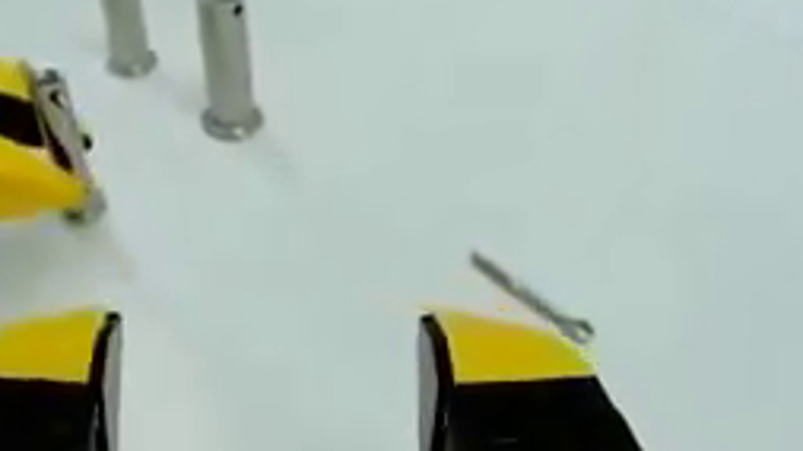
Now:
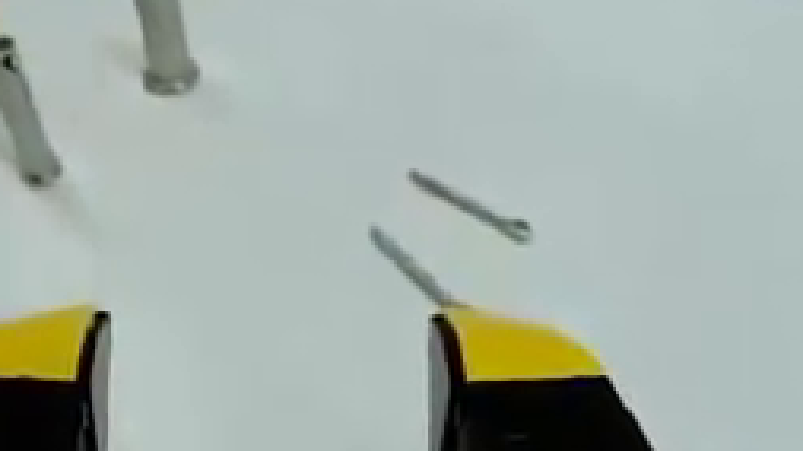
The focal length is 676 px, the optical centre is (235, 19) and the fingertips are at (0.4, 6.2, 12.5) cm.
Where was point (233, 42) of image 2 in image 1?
[300, 90]
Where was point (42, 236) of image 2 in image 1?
[81, 274]
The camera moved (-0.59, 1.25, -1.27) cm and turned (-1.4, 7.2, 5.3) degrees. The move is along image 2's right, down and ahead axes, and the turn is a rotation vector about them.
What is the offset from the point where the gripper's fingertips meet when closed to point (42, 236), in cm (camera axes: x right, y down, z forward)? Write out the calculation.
Match in image 1: (81, 274)
Lens distortion: too large to triangulate
Depth by eye ≈ 23.2 cm
Right of the camera ≈ -7.1 cm
Down from the camera ≈ 8.0 cm
From the fingertips = (right, down, depth) - fingertips = (-7.1, 8.0, 23.2) - (0.4, 6.2, 12.5) = (-7.5, 1.8, 10.7) cm
Between the fingers? no
